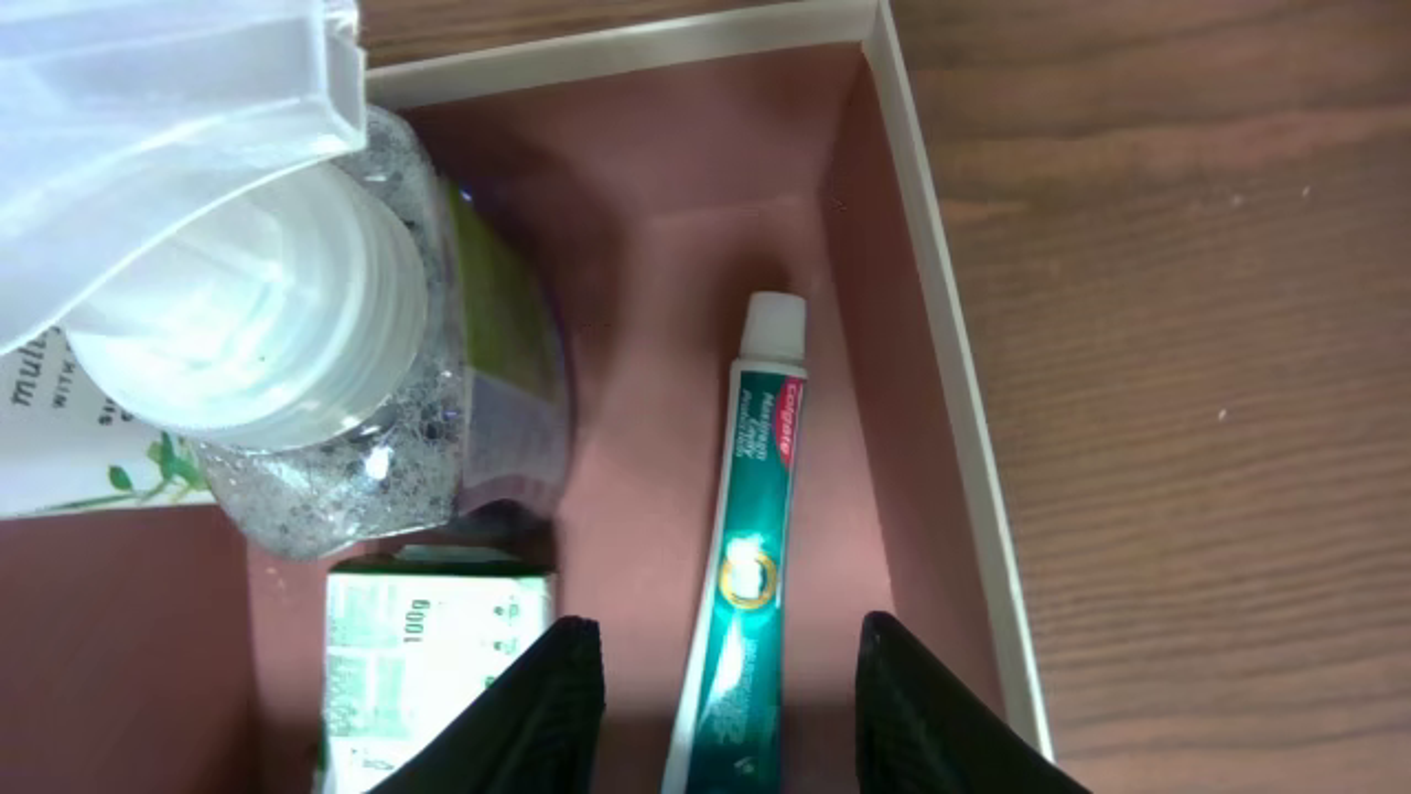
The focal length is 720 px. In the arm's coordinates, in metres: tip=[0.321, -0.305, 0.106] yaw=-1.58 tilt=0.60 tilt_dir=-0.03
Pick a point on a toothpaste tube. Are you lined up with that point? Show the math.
Toothpaste tube: at (722, 759)
Where the gripper would land if lowered vertically: (701, 576)
Offset right in the image ≈ 0.006 m
Offset up in the image ≈ -0.047 m
Image right, in the arm's axes = (cos(yaw), sin(yaw)) = (cos(-1.58), sin(-1.58)) = (-0.009, -1.000)
Image up, in the arm's axes = (-sin(yaw), cos(yaw)) = (1.000, -0.009)
Move = offset right × image right + offset up × image up = 0.006 × (-0.009, -1.000) + (-0.047) × (1.000, -0.009) = (-0.047, -0.006) m
Goal = tip + move = (0.321, -0.305) + (-0.047, -0.006) = (0.274, -0.311) m
Length of the move = √((-0.047)² + (-0.006)²) = 0.047 m
Lined up (within 0.02 m)? 0.047 ≥ 0.02, so no
